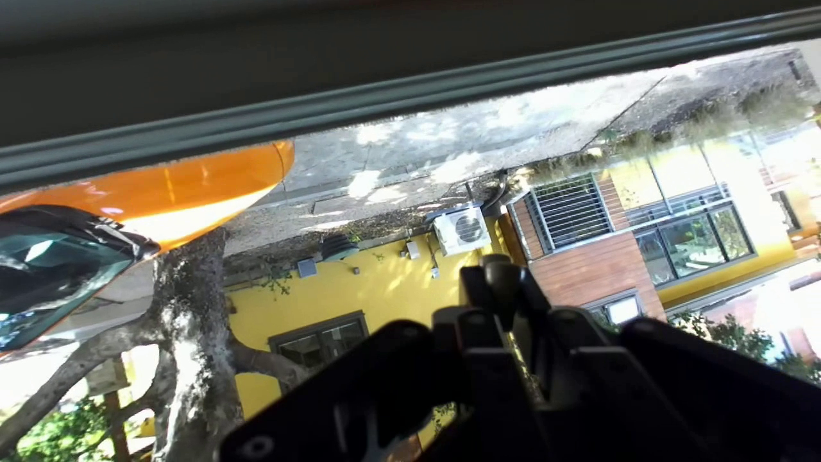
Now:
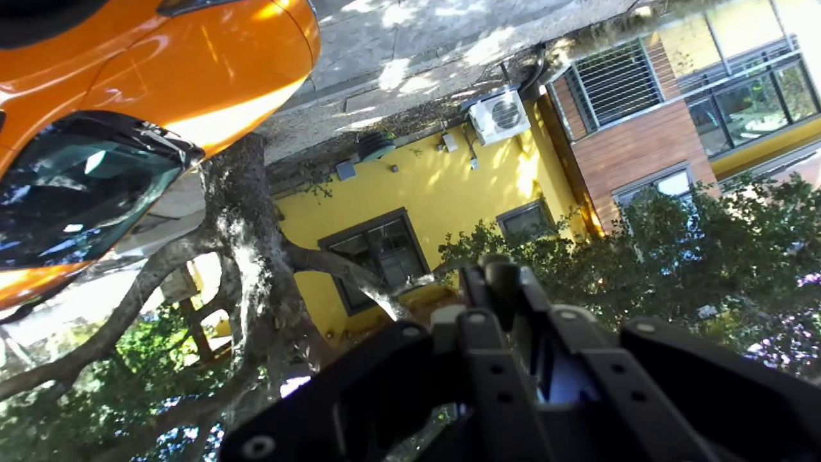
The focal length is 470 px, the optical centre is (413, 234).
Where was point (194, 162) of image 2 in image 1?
[147, 255]
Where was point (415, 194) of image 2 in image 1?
[374, 297]
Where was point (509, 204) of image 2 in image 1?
hidden
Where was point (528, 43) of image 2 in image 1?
[492, 168]
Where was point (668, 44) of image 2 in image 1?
[617, 181]
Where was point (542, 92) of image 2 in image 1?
[503, 212]
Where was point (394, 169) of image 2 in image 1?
[356, 271]
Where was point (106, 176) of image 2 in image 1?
[48, 265]
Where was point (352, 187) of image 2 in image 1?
[311, 285]
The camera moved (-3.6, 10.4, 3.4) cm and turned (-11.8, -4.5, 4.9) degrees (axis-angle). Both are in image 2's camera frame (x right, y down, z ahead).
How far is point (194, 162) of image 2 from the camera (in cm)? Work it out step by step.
Match in image 1: (147, 255)
Lens distortion: small
Corrected for the turn = (147, 255) rotated by (11.8, 4.5, -4.9) degrees = (191, 179)
Disparity in y = 179 - 162 = 17 px
Pixels from centre = 179 - 234 = -55 px
Depth = (focal length * move down - pixels from centre * move ahead) / disparity = (470 * 10.4 - (-55) * 3.4) / 17 = (4888 - (-187)) / 17 = 5075 / 17 = 298.5 cm
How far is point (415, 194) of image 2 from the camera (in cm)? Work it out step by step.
Match in image 1: (374, 297)
Lens distortion: small
Corrected for the turn = (374, 297) rotated by (11.8, 4.5, -4.9) degrees = (413, 201)
Disparity in y = 201 - 194 = 7 px, too small to triangulate
Estimated depth: about 681.1 cm
